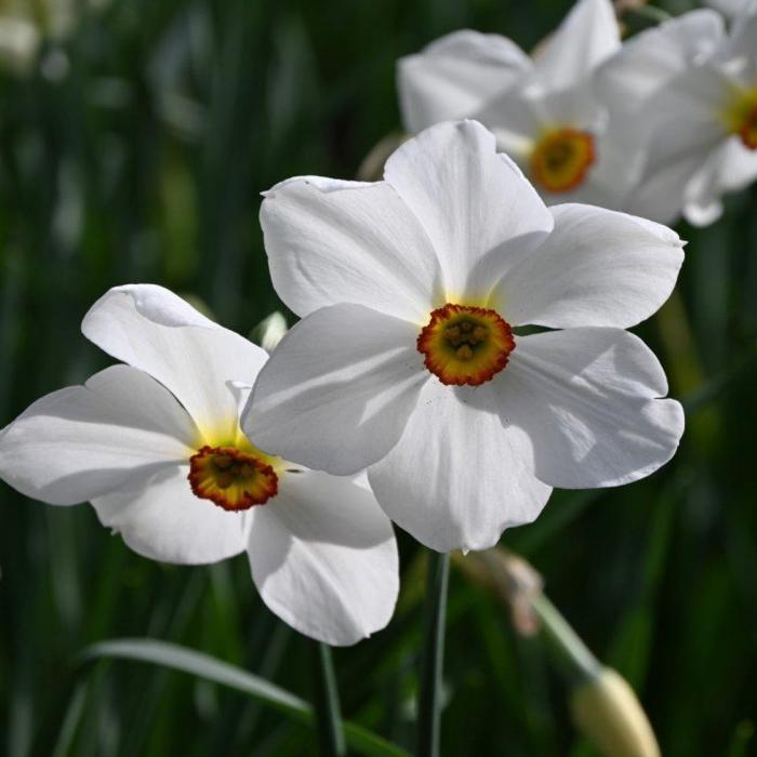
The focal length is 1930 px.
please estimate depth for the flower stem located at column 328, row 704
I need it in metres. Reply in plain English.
The flower stem located at column 328, row 704 has a depth from the camera of 0.310 m.
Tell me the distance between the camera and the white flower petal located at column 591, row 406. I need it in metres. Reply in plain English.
The white flower petal located at column 591, row 406 lies at roughly 0.277 m from the camera.
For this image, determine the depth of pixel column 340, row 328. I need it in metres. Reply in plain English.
The distance between the lens and pixel column 340, row 328 is 0.276 m.
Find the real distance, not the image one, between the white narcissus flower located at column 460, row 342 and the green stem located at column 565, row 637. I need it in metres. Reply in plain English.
A straight line from the white narcissus flower located at column 460, row 342 to the green stem located at column 565, row 637 would be 0.104 m long.
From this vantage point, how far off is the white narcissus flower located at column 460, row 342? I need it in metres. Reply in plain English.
The picture puts the white narcissus flower located at column 460, row 342 at a depth of 0.283 m.
